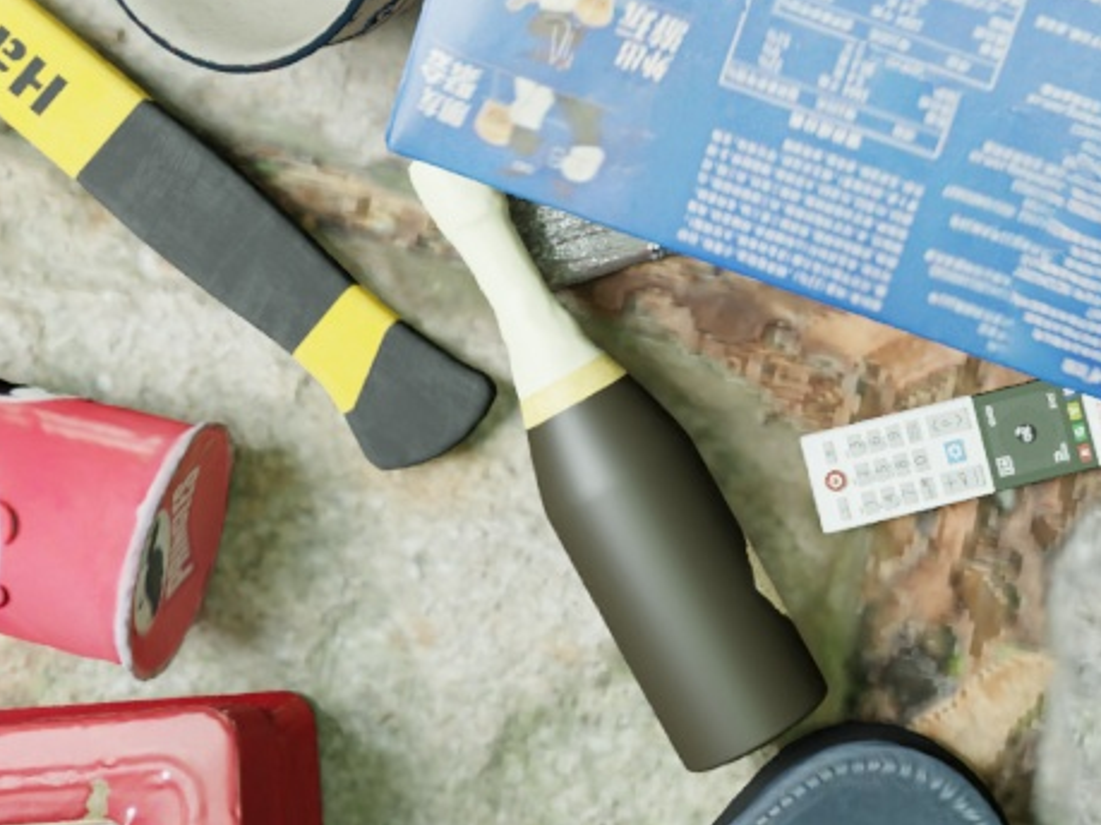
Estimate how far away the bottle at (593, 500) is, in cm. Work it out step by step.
Edge pixels: (431, 165), (759, 752)
Real size ≈ 18.5 cm
Size in the image = √((759 - 431)² + (752 - 165)²) = 672 px
Focal length ≈ 2200 px
Depth = focal length × real size / size in the image = 2200 × 18.5 / 672 = 60.6 cm
